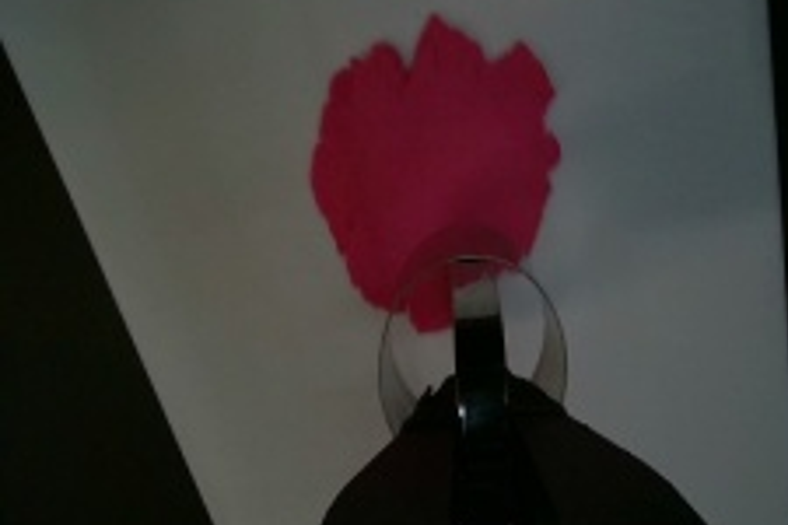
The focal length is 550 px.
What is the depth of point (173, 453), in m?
0.248
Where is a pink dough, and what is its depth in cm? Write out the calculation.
Location: (457, 141)
Edges: (316, 197), (543, 115)
Apparent size = √((543 - 316)² + (197 - 115)²) = 241 px
Real size ≈ 9.2 cm
Distance = focal length × real size / apparent size = 550 × 9.2 / 241 = 21.0 cm
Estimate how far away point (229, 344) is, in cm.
23.4
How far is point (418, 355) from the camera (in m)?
0.239
